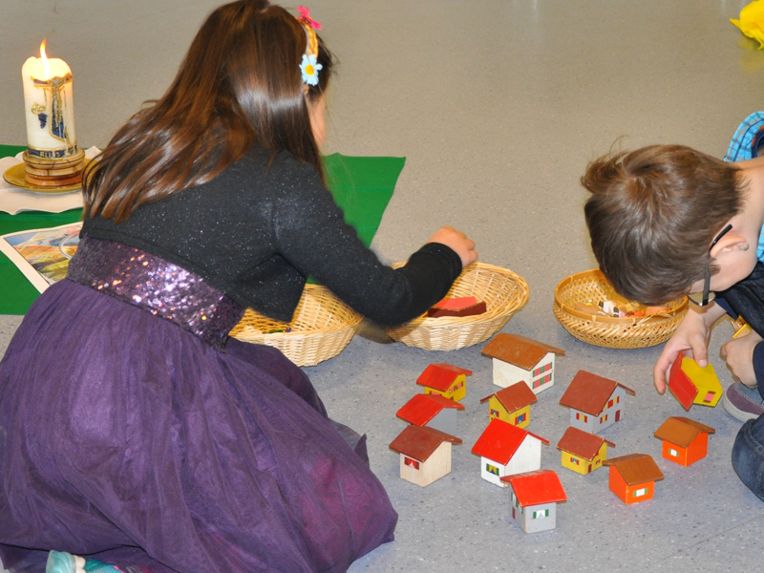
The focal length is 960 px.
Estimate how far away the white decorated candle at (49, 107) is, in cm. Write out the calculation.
Edge pixels: (44, 41), (54, 159)
Physical span ≈ 28.3 cm
Apparent span = sqrt((54 - 44)^2 + (159 - 41)^2) = 118 px
Distance from the camera = focal length * physical span / apparent span = 960 * 28.3 / 118 = 230.2 cm
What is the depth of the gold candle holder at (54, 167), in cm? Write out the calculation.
Edge pixels: (23, 162), (87, 160)
Physical span ≈ 15.7 cm
Apparent span = sqrt((87 - 23)^2 + (162 - 160)^2) = 64 px
Distance from the camera = focal length * physical span / apparent span = 960 * 15.7 / 64 = 235.5 cm
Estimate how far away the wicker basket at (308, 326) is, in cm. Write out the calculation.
Edge pixels: (246, 309), (341, 351)
Physical span ≈ 18.2 cm
Apparent span = sqrt((341 - 246)^2 + (351 - 309)^2) = 104 px
Distance from the camera = focal length * physical span / apparent span = 960 * 18.2 / 104 = 168.0 cm
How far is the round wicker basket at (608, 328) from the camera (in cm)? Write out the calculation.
Edge pixels: (553, 292), (673, 333)
Physical span ≈ 22.1 cm
Apparent span = sqrt((673 - 553)^2 + (333 - 292)^2) = 127 px
Distance from the camera = focal length * physical span / apparent span = 960 * 22.1 / 127 = 167.1 cm
